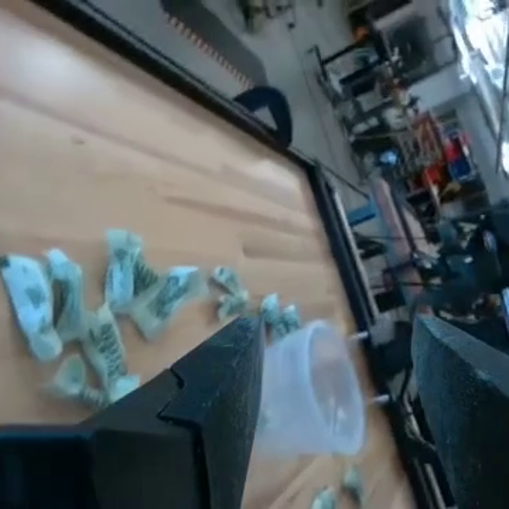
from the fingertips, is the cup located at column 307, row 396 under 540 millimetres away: yes
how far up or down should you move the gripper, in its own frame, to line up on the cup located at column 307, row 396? 145 millimetres down
